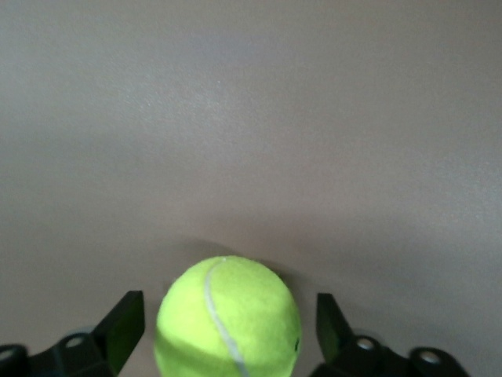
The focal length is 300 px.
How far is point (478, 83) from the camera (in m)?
0.156
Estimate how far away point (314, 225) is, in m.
0.166
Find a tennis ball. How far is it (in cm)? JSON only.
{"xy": [229, 317], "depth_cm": 11.9}
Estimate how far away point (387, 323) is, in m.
0.165
